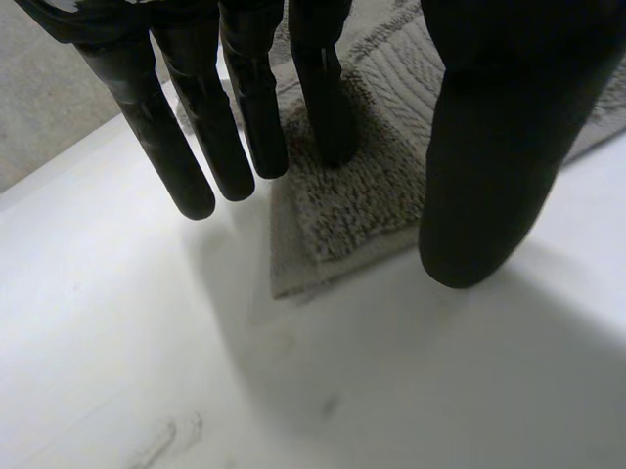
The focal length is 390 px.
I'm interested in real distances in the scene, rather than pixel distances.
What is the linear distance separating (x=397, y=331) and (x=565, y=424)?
0.04m

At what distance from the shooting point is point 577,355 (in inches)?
3.20

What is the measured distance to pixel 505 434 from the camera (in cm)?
7.6

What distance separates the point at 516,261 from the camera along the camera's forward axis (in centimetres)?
10.3

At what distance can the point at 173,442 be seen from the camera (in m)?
0.11

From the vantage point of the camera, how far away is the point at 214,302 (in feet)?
0.47

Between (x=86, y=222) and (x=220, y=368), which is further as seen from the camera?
(x=86, y=222)

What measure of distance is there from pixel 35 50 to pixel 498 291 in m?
0.63

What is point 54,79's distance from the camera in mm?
519

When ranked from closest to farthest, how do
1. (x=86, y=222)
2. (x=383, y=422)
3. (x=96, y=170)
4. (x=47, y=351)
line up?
(x=383, y=422) < (x=47, y=351) < (x=86, y=222) < (x=96, y=170)

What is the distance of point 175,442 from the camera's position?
107 mm

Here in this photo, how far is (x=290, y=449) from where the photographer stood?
0.298 feet

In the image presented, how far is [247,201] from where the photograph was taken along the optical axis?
181 millimetres

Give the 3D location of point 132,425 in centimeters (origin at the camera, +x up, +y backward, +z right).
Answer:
(-5.8, -11.8, -5.6)

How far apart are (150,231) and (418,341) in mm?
168

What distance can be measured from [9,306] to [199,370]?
18.4cm

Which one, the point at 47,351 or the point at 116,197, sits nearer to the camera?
the point at 47,351

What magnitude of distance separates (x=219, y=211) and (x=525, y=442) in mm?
154

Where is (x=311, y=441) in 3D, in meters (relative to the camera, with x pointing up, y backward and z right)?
(-0.048, -0.090, -0.001)

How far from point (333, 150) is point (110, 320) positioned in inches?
4.78

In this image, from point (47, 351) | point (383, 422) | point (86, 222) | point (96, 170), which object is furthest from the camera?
point (96, 170)

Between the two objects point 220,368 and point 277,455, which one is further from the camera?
point 220,368

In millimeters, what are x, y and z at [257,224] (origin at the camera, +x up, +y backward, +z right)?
(6, -164, -24)
